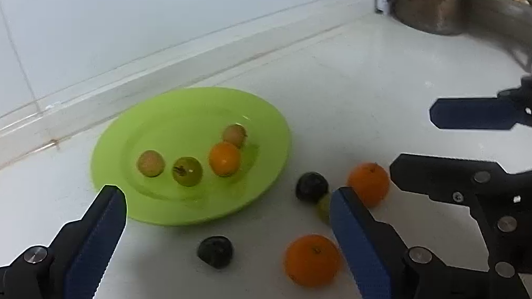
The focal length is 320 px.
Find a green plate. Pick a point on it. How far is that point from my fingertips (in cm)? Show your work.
Where the fingertips would meet: pixel (227, 189), depth ≈ 13.1 cm
Green plate: pixel (177, 124), depth ≈ 38.4 cm
Ahead = object depth - fingertip depth = 38.4 - 13.1 = 25.3 cm
Right of the fingertips ≈ -6.0 cm
Down from the fingertips ≈ -1.2 cm
Distance = √(ahead² + right² + down²) = √(25.3² + (-6.0)² + (-1.2)²) = 26.0 cm
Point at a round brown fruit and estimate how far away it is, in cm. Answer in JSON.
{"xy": [151, 162], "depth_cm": 30.9}
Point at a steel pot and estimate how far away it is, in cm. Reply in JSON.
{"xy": [431, 6], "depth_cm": 53.0}
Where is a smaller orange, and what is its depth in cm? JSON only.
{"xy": [311, 259], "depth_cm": 19.7}
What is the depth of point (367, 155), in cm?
31.3
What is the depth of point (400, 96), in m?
0.40
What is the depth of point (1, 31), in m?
0.30
